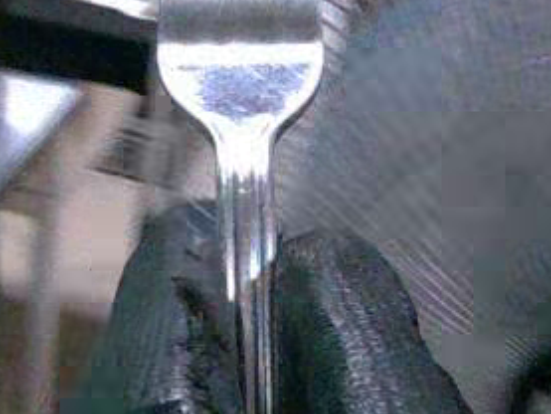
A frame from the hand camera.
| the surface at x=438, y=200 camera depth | 215 mm. |
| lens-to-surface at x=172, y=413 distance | 61 mm. |
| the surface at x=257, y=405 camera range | 77 mm. |
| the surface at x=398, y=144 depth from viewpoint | 213 mm. |
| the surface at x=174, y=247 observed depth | 89 mm. |
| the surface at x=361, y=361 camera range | 68 mm. |
